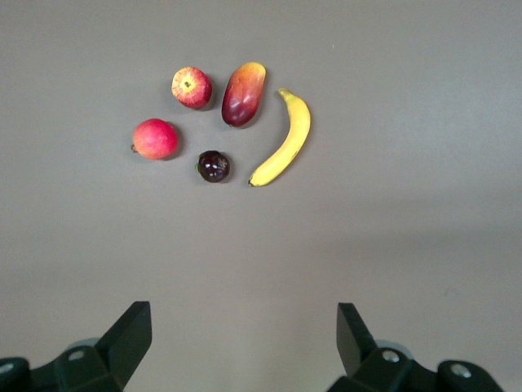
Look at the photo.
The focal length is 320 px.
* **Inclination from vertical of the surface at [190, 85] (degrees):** 84
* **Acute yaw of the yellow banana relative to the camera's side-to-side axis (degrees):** 72
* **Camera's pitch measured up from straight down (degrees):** 6
